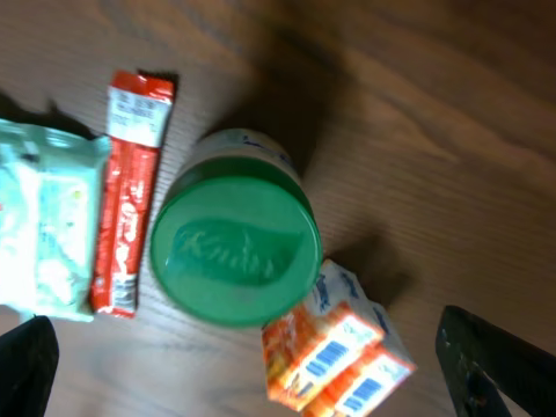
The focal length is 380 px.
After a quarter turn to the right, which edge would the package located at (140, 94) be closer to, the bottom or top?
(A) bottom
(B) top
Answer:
B
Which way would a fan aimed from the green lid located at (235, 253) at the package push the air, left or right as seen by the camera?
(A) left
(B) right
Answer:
A
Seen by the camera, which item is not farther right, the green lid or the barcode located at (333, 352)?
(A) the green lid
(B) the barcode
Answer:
A
